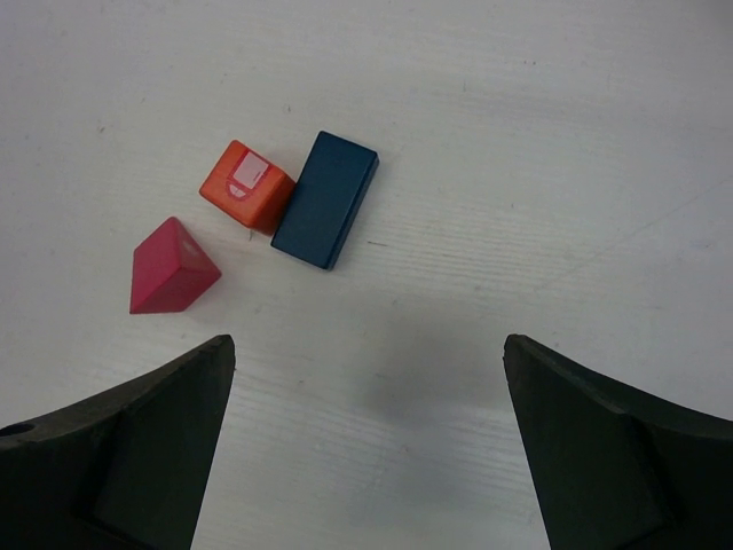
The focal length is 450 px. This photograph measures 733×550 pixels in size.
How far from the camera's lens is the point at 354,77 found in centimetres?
22.1

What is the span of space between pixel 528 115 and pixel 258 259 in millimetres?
147

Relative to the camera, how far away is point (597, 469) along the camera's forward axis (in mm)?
89

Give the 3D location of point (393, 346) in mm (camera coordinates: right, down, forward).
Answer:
(8, 30, 213)

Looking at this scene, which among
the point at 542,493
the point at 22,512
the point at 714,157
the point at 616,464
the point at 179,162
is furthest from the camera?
the point at 179,162

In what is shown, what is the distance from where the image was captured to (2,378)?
0.23 m

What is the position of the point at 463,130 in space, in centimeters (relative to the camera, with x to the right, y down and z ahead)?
(4.2, -7.2, 21.3)

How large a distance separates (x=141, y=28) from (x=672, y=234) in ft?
0.93

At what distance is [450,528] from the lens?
20.7 cm

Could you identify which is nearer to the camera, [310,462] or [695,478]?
[695,478]

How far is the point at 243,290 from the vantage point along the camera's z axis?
0.731 ft

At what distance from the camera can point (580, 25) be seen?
209mm

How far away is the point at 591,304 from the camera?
0.20 m

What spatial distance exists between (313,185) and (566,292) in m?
0.13

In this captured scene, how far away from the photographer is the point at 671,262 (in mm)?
200

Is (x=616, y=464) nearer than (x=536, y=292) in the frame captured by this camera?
Yes

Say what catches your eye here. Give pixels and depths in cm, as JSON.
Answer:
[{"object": "blue block", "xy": [326, 198], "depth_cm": 20.5}]

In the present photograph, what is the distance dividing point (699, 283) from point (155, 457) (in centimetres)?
22.1
